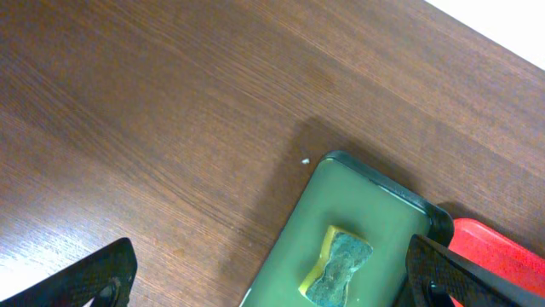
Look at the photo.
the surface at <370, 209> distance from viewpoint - 36 cm
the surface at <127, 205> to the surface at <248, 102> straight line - 20 cm
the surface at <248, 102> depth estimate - 37 cm
